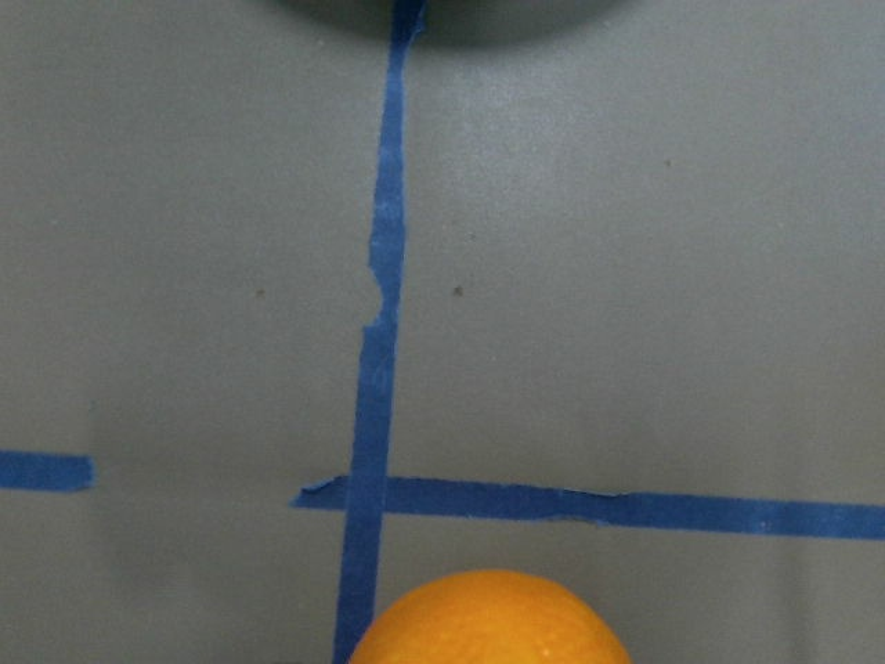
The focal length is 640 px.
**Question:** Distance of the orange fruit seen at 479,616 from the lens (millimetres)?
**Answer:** 134

